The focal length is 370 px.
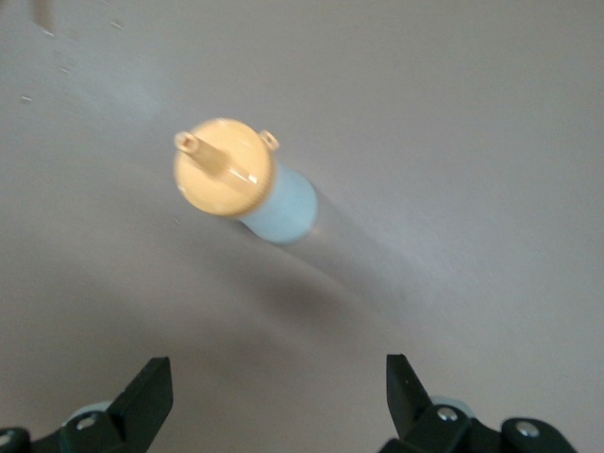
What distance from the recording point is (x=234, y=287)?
350mm

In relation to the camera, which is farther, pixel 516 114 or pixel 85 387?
pixel 85 387

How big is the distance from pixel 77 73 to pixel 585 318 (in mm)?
549

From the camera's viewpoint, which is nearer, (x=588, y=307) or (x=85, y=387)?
(x=588, y=307)

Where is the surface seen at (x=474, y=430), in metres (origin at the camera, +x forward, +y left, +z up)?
(0.100, -0.047, -0.056)

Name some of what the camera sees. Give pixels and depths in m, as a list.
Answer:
- bottle [242, 184]: 0.195 m

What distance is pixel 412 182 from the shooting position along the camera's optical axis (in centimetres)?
33.1

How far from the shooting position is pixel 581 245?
0.30m

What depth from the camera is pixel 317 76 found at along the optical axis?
353 mm

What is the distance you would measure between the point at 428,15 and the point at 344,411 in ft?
1.23

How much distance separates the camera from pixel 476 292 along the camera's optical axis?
12.41 inches

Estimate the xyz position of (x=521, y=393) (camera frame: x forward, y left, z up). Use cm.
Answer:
(30.3, -18.2, -13.9)

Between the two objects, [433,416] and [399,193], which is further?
[399,193]

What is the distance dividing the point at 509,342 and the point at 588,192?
0.470ft

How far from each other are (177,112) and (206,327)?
0.718 feet

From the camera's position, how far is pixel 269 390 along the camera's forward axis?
1.106 feet

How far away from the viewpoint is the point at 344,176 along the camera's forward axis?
1.120 ft

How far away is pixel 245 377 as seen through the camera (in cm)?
34.2
